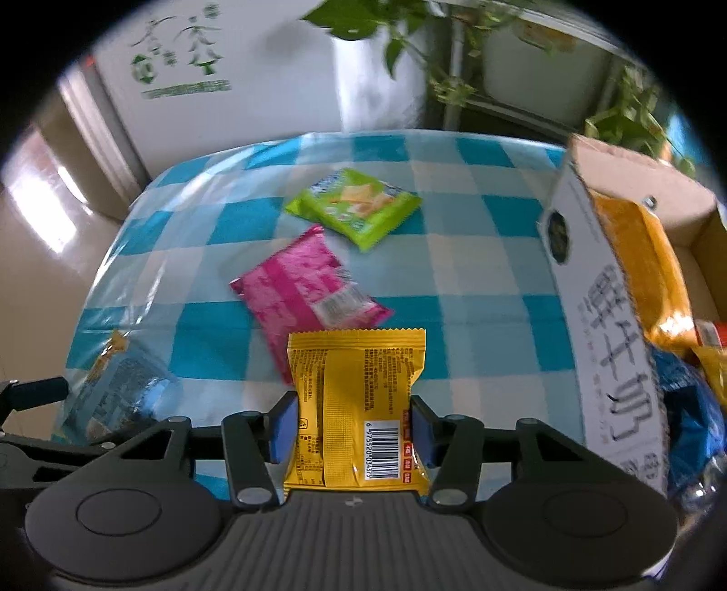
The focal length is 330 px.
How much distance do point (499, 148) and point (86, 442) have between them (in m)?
0.44

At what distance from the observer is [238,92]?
328 mm

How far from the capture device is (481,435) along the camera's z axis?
0.08 metres

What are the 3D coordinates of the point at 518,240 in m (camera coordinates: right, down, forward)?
(0.123, -0.053, 0.228)

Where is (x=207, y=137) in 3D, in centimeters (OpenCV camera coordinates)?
(-21.6, -25.9, 42.3)

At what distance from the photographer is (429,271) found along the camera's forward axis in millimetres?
214

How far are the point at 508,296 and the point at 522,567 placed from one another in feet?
0.61

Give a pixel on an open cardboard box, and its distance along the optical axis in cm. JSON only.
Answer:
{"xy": [600, 328], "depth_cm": 14.4}

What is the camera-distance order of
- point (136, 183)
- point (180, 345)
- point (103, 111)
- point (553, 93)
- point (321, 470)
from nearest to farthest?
point (321, 470) < point (180, 345) < point (553, 93) < point (103, 111) < point (136, 183)

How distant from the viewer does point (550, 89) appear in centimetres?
37.8

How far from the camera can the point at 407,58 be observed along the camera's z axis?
14.78 inches

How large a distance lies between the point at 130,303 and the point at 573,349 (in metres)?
0.31

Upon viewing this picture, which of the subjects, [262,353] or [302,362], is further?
[262,353]

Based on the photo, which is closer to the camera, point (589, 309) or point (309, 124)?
point (589, 309)

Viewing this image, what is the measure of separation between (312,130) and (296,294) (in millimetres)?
246

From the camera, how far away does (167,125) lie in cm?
43.5

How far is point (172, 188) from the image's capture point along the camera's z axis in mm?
304

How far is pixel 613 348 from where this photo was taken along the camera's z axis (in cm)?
13.0
